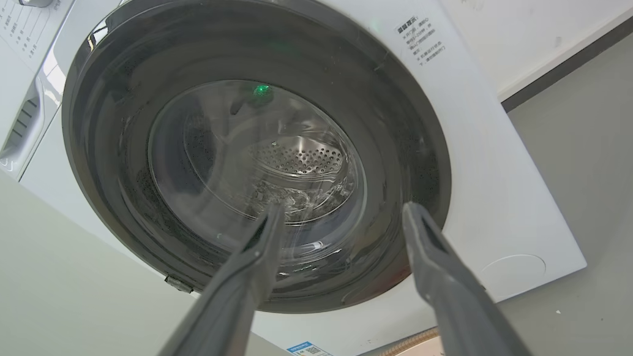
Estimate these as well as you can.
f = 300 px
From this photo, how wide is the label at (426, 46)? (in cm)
3 cm

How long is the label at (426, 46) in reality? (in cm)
5 cm

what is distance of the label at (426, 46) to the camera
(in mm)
312 mm

